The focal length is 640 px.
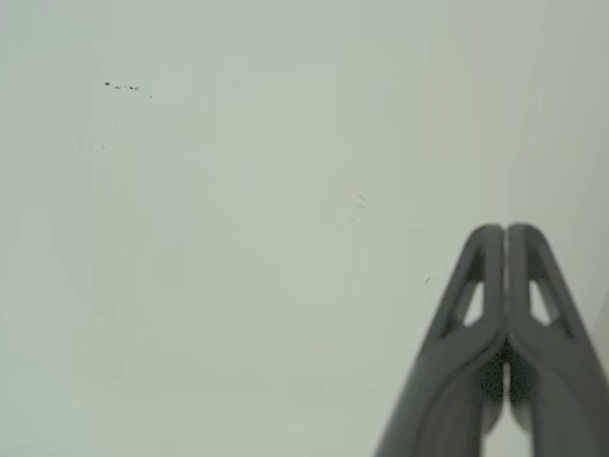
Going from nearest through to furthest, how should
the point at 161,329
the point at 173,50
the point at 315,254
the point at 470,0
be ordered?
the point at 470,0
the point at 173,50
the point at 315,254
the point at 161,329

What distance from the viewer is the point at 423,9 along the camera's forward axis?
0.569 metres

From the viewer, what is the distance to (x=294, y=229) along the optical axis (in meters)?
0.771

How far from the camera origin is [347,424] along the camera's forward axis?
970 mm

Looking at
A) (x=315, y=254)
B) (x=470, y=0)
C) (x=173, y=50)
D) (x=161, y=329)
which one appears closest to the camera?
(x=470, y=0)

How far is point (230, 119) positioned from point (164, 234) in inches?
7.45

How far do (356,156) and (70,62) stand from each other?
29.2 centimetres

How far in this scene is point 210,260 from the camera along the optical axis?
0.832m

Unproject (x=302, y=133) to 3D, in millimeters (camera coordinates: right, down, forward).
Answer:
(-1, -101, 688)

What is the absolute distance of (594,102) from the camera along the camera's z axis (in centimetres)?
56.5

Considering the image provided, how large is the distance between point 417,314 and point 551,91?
343 mm

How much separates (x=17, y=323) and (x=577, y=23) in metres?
0.827

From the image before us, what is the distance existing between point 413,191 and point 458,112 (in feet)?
0.364

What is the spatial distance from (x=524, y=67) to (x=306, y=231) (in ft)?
1.062

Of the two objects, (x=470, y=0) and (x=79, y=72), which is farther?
(x=79, y=72)

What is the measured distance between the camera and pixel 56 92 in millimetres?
736

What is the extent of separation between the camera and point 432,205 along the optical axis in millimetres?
696

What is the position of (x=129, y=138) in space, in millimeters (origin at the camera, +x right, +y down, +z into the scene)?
(-178, -97, 747)

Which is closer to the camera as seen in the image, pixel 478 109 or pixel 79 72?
pixel 478 109

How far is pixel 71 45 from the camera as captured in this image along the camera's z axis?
0.696m

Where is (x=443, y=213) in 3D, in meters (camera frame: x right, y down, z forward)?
(0.151, -0.018, 0.699)

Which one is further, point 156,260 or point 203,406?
point 203,406

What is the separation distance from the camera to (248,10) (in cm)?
62.3
